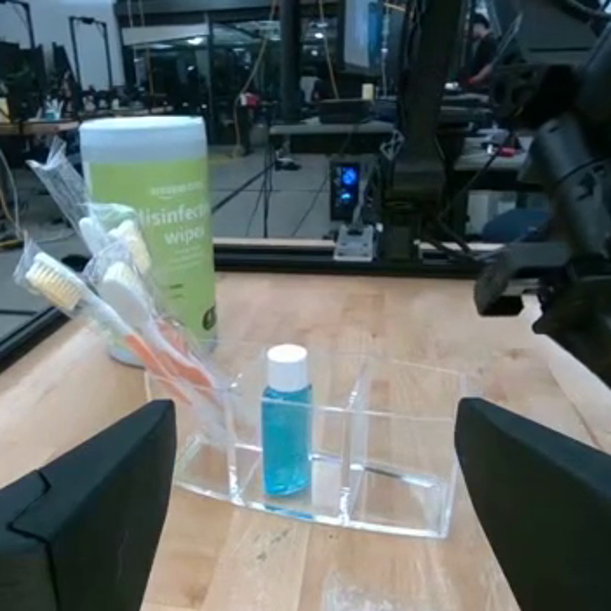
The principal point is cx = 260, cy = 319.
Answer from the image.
position of the small blue bottle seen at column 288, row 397 wrt camera, x right, y up, z backward, units millimetres? -> 15, -44, -315
